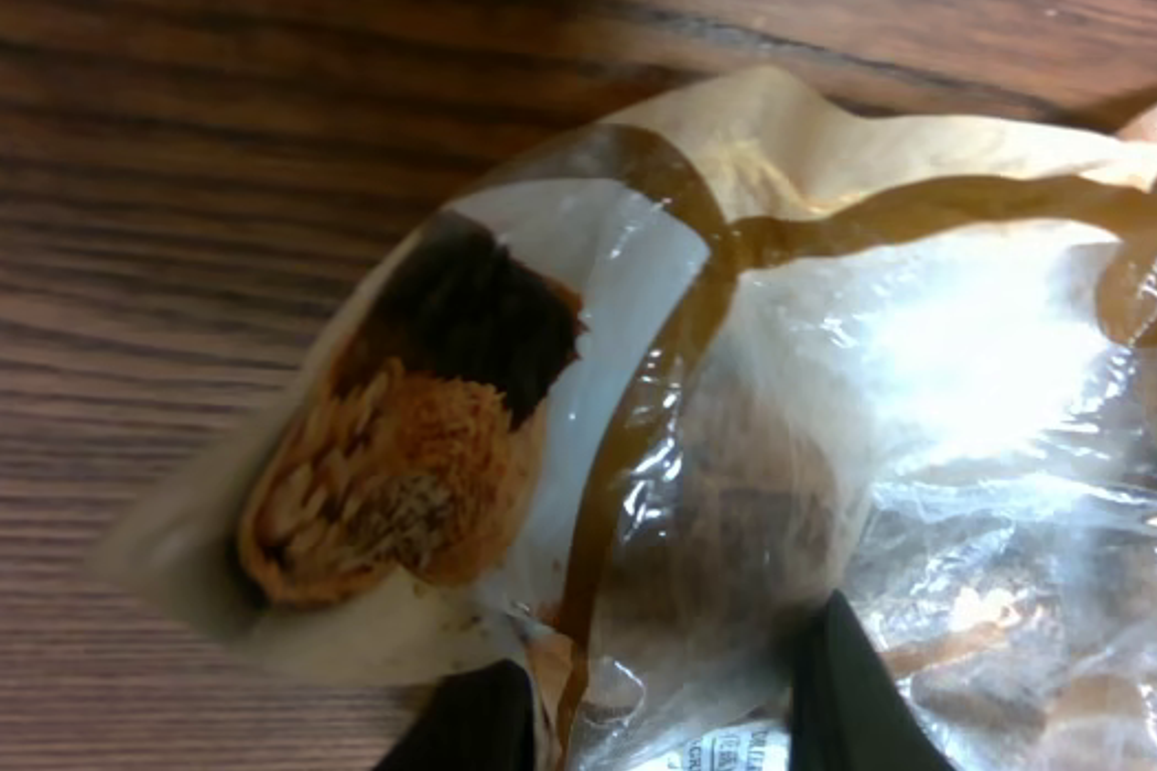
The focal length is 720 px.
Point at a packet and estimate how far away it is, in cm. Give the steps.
Position in the image: (792, 349)
Edge pixels: (723, 78), (723, 725)
Size in pixels = 725 − 78 = 647 px
Physical size ≈ 7.2 cm
Distance = focal length × physical size ÷ size in pixels = 720 × 7.2 ÷ 647 = 8.0 cm
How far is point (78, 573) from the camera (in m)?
0.104
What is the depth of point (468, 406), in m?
0.072
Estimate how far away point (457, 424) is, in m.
0.072
